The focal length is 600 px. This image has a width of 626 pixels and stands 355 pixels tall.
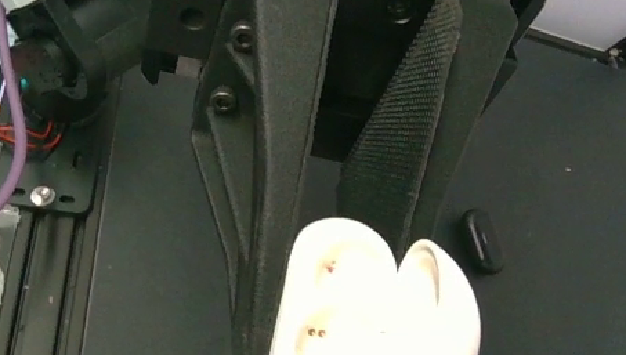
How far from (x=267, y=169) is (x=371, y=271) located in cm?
3.1

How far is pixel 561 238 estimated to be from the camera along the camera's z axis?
669mm

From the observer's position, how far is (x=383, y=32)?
15.4 cm

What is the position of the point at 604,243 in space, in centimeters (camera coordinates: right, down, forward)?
(33.7, 7.7, 69.5)

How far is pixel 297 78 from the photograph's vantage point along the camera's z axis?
0.414 feet

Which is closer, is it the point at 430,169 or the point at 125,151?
the point at 430,169

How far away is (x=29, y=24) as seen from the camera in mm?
372

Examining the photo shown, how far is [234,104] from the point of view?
0.506 ft

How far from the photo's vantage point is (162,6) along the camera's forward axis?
15.3 cm

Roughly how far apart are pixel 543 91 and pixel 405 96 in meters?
0.677

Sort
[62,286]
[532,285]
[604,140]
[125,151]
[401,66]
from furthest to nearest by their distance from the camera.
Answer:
[604,140], [532,285], [125,151], [62,286], [401,66]

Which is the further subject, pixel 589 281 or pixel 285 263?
pixel 589 281

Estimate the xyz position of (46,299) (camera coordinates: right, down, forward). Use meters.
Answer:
(-0.192, 0.087, 0.424)

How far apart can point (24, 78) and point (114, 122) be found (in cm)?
10.2

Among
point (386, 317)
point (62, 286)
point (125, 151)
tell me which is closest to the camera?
point (386, 317)

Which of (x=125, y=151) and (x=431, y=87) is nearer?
(x=431, y=87)

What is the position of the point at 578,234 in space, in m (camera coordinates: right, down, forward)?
(0.301, 0.064, 0.682)

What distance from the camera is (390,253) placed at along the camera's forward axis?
0.127 metres

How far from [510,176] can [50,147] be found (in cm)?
47.7

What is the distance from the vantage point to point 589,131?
0.771m

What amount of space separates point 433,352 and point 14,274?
385 mm

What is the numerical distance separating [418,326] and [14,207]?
15.61 inches

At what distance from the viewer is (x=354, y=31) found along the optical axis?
0.154m
